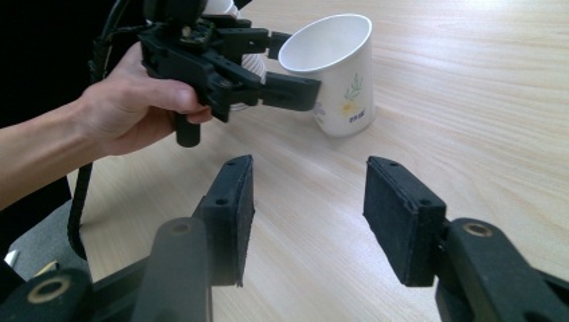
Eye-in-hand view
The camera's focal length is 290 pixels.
(1) Quick one: the point at <389, 192> or the point at <172, 83>, which is farther out from the camera?
(a) the point at <172, 83>
(b) the point at <389, 192>
Solution: (a)
(2) Quick one: the point at <98, 289> or the point at <557, 134>, which is farther out from the camera?
(a) the point at <98, 289>
(b) the point at <557, 134>
Solution: (b)
(3) Quick one: the point at <338, 57> or the point at <548, 144>, which is farther out from the camera?
(a) the point at <338, 57>
(b) the point at <548, 144>
Solution: (a)
(4) what is distance of the point at <197, 101> to the camera
(a) 0.21 m
(b) 0.13 m
Solution: (a)
